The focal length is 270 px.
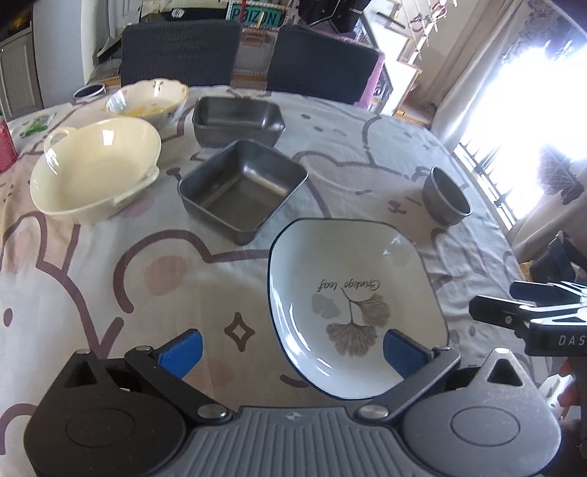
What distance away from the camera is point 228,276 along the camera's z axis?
0.899 feet

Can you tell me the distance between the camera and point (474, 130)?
220.0cm

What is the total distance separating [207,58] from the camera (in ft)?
2.193

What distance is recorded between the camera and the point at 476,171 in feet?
7.317

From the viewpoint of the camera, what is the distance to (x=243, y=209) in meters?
0.323

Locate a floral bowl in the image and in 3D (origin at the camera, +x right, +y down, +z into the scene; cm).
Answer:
(150, 97), at (-26.4, -31.7, 38.6)

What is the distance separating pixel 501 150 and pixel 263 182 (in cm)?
284.9

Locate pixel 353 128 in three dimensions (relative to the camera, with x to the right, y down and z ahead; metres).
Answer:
(0.126, -0.289, 0.508)

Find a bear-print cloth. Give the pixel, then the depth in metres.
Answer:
(183, 278), 0.259 metres

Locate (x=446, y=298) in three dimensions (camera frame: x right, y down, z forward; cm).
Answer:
(21.5, 4.2, 33.8)

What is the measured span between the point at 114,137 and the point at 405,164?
20.41 inches

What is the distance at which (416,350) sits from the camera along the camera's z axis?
103 millimetres

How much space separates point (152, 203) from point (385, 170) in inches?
15.22

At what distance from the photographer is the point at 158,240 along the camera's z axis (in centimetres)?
27.2

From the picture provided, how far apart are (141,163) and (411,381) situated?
365 millimetres

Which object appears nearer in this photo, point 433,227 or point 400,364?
point 400,364

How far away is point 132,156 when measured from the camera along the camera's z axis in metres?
0.300

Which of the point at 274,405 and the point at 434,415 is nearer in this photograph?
the point at 434,415

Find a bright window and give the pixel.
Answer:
(532, 110)

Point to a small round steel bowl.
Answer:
(445, 200)

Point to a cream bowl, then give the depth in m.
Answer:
[95, 172], 0.291 m

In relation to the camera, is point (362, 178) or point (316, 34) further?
point (316, 34)
